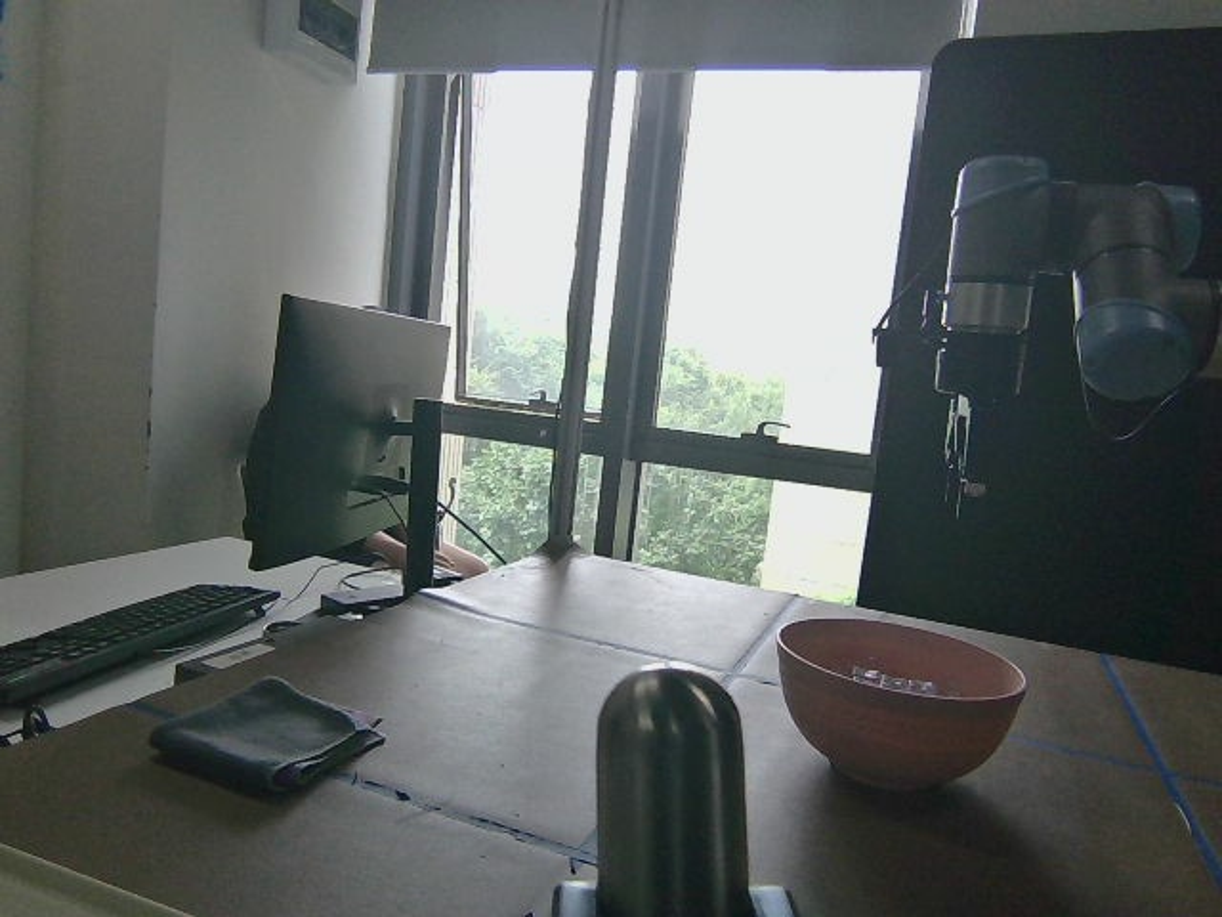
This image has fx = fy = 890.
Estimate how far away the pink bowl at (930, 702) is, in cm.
64.3
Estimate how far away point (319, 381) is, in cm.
106.0
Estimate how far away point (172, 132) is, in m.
2.10
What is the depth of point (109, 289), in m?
2.15
